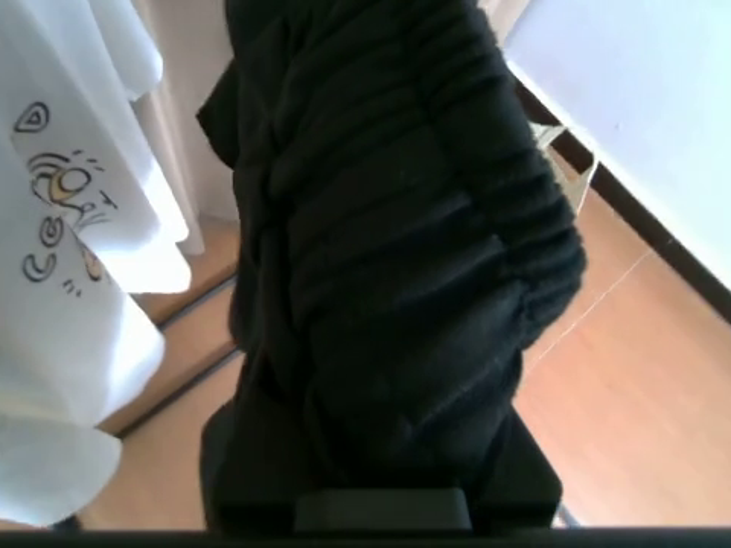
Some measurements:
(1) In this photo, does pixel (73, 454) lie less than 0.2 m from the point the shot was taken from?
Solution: Nope.
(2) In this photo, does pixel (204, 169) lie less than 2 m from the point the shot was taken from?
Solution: Yep.
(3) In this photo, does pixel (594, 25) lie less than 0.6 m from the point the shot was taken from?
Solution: Nope.
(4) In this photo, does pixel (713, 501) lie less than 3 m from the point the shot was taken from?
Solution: Yep.
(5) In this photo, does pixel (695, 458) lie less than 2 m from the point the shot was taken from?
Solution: Yep.
